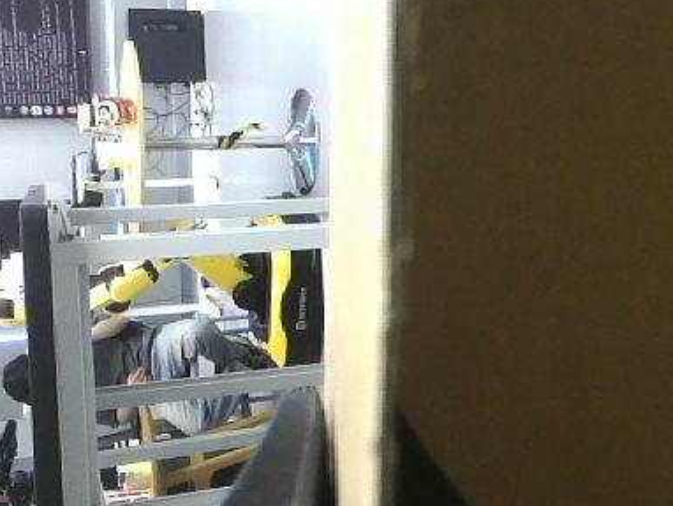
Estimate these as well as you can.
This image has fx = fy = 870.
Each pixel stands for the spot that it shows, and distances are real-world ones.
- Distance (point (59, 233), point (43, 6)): 427.2 centimetres
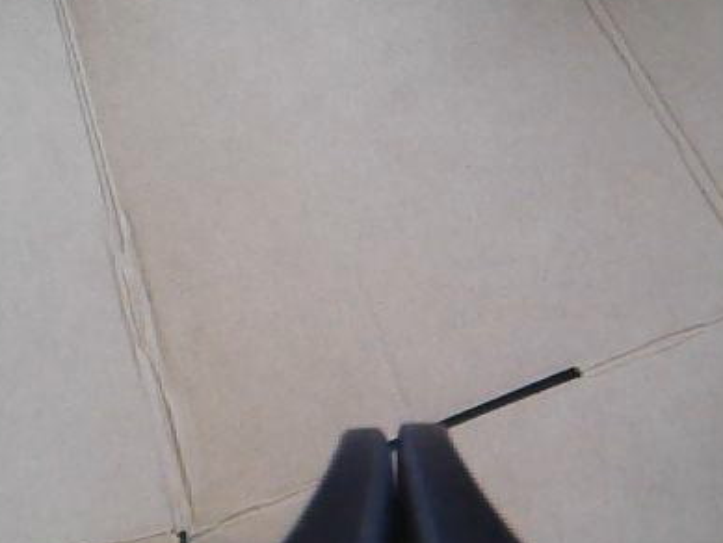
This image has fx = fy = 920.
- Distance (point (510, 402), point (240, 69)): 16.7 centimetres
